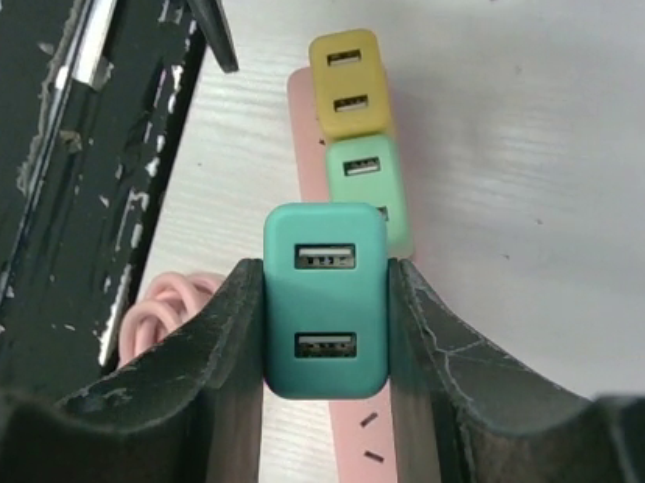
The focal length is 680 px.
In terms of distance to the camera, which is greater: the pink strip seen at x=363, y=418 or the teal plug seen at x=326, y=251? pink strip
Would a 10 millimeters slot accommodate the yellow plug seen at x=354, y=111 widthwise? no
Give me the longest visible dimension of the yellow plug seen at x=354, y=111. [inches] 1.6
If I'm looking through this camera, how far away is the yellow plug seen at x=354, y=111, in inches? 9.4
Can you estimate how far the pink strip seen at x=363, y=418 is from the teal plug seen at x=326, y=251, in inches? 5.6
